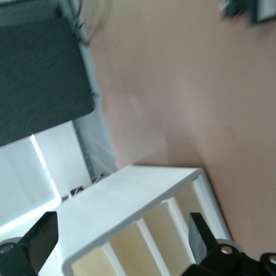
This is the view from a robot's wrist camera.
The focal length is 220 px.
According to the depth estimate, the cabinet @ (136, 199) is 41.2cm from the camera.
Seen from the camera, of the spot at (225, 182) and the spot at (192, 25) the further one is the spot at (225, 182).
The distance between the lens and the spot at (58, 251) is 34.3cm.
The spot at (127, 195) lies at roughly 45.6cm from the camera.
